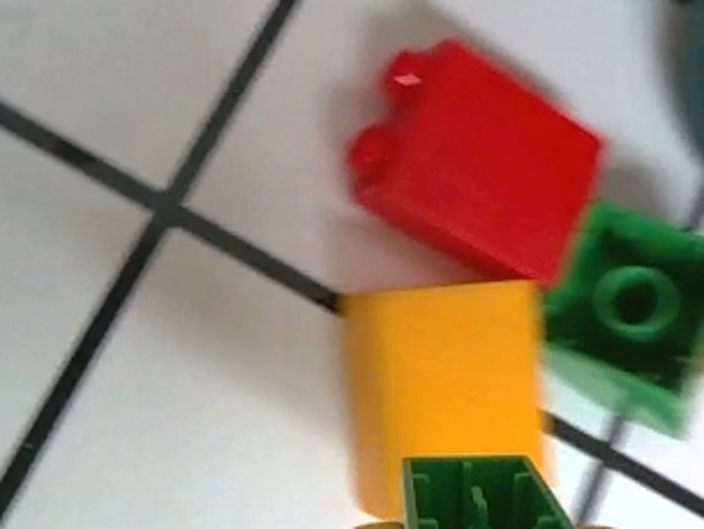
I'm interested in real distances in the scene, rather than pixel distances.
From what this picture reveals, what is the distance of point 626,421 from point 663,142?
6.1 cm

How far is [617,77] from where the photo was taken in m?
0.19

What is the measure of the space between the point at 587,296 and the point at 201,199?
7.2 cm

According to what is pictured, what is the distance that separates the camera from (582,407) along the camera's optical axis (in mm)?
182

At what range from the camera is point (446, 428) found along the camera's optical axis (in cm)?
15.3

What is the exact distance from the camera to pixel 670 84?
0.20m

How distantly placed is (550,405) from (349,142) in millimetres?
65

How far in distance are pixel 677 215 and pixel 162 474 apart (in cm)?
11.8

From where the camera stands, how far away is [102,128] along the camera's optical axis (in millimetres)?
151

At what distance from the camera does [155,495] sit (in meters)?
0.15

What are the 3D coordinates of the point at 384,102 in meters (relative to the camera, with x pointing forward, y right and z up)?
(0.169, 0.006, 0.030)

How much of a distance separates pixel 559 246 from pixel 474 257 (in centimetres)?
1.6

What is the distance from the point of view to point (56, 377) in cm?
14.6

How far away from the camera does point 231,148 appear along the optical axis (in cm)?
15.8

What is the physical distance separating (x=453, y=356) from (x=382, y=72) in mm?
54

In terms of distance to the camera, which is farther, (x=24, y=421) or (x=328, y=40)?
(x=328, y=40)

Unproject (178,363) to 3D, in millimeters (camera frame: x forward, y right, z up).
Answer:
(153, -28, -16)

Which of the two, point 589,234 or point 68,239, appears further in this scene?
point 589,234

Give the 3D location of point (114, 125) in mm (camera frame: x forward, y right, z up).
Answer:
(151, -38, 22)

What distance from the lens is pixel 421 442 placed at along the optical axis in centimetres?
15.1

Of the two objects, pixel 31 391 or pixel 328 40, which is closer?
pixel 31 391
